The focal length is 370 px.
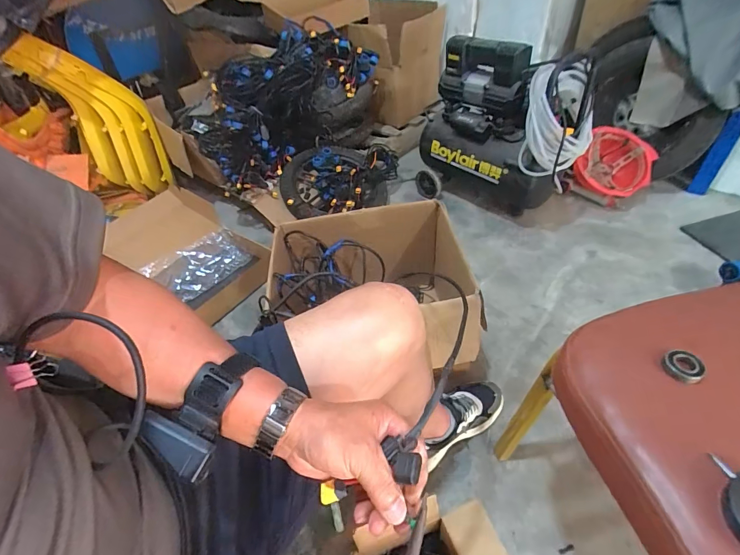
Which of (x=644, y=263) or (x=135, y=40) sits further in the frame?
(x=135, y=40)

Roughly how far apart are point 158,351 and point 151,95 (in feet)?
5.345

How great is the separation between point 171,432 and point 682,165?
153.7cm

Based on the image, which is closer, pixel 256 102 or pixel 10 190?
pixel 10 190

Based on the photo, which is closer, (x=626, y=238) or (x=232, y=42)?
(x=626, y=238)

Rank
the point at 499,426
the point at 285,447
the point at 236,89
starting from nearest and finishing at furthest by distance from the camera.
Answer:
the point at 285,447 → the point at 499,426 → the point at 236,89

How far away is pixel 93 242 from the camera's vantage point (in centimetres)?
28.8

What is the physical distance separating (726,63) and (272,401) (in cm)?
142.8

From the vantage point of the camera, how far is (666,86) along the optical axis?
1146 millimetres

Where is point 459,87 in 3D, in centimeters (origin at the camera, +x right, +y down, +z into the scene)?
(27.5, -57.9, 113.3)

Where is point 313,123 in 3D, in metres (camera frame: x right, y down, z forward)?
(-0.214, -0.578, 1.391)

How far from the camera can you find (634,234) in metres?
1.159

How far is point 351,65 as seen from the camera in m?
1.384

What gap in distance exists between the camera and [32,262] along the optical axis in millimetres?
243

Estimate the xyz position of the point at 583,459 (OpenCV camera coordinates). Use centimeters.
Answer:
(42.0, 35.7, 72.8)

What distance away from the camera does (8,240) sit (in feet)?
0.745

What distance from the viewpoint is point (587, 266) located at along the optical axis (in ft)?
3.509

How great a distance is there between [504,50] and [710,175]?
79.6 cm

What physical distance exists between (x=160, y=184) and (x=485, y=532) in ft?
4.809

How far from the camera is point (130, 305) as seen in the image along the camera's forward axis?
304mm

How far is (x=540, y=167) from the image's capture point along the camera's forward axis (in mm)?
1030

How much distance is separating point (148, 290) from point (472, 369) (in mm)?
741

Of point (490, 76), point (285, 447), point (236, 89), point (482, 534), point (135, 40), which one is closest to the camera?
point (285, 447)
